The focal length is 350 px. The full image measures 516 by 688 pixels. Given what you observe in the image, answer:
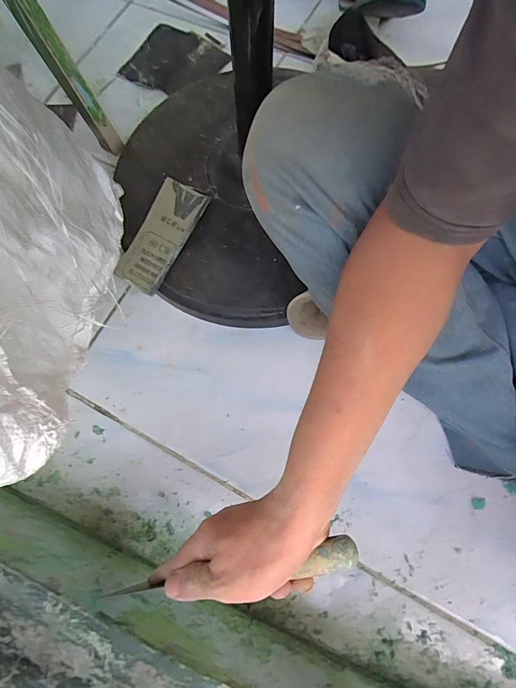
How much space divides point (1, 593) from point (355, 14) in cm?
78.1

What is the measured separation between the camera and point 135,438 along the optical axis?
16.22 inches

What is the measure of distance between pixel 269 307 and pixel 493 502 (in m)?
0.32

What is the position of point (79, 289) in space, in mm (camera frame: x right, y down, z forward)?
(-181, -55, 357)

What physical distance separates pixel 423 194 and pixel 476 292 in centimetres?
15.2

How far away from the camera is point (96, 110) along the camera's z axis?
479 mm

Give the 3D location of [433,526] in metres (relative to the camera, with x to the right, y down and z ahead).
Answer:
(0.183, 0.190, 0.368)

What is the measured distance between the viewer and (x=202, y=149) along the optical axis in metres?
0.46

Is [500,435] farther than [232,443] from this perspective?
No

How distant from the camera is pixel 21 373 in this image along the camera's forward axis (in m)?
0.31

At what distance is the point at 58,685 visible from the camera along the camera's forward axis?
0.25 m

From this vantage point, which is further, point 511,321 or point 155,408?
point 155,408

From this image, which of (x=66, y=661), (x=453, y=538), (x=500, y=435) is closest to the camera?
(x=66, y=661)

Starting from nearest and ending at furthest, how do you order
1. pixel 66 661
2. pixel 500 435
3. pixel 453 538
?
pixel 66 661, pixel 500 435, pixel 453 538

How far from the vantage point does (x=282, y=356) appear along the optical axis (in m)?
0.43

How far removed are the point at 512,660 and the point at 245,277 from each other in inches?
18.18

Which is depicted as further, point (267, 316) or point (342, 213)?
point (267, 316)

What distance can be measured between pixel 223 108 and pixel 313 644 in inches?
25.28

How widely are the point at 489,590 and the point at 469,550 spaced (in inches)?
1.51

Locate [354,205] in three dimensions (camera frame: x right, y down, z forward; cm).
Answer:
(7.3, -10.5, 26.6)

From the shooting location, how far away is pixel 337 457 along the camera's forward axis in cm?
22.8

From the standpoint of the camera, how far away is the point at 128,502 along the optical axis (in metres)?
0.39

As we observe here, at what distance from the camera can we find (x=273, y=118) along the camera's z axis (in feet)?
0.85
